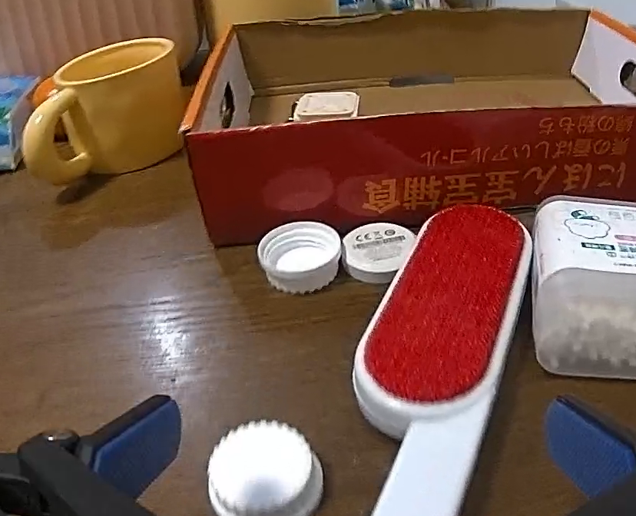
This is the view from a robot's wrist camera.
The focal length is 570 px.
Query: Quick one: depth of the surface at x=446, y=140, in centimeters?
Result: Roughly 27.9 cm
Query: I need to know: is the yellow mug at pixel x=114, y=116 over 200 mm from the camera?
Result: Yes
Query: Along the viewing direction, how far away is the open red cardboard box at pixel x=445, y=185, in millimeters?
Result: Roughly 297 mm
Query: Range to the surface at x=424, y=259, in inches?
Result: Roughly 9.7 in
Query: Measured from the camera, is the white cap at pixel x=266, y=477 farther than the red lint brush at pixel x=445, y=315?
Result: No
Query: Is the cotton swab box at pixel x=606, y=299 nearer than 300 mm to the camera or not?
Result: Yes
